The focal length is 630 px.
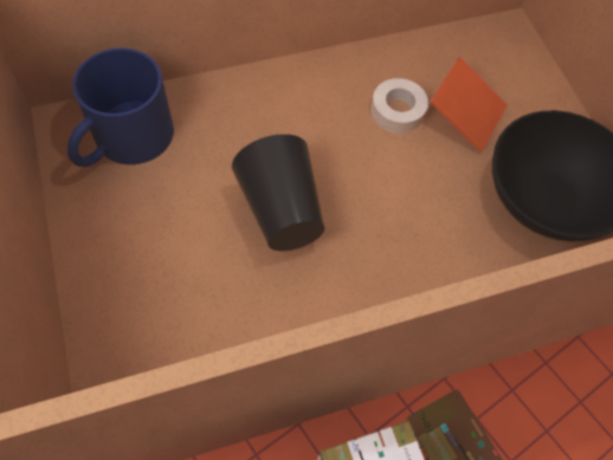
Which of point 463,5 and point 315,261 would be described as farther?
point 463,5

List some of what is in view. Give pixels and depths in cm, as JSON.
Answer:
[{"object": "card", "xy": [460, 451], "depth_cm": 52.6}, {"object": "bowl", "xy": [566, 176], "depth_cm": 64.6}, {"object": "mug", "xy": [118, 92], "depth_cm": 64.9}]

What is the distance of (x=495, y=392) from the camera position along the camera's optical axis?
55.0cm

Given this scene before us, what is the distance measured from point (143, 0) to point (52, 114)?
164mm

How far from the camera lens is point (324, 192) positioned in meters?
0.631

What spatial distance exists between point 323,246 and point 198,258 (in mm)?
119

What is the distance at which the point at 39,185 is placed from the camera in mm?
611

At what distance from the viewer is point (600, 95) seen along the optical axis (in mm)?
664

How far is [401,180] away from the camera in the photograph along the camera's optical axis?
0.641m

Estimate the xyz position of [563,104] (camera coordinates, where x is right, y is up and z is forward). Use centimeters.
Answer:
(28.5, 13.9, 69.5)

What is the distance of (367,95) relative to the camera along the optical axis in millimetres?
689

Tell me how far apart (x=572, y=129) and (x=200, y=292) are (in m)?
0.402

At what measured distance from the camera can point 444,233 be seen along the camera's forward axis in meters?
0.616

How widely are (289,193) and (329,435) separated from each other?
0.681ft

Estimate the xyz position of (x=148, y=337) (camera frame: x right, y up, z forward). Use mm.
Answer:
(-138, -94, 556)

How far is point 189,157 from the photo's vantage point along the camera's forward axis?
642 millimetres
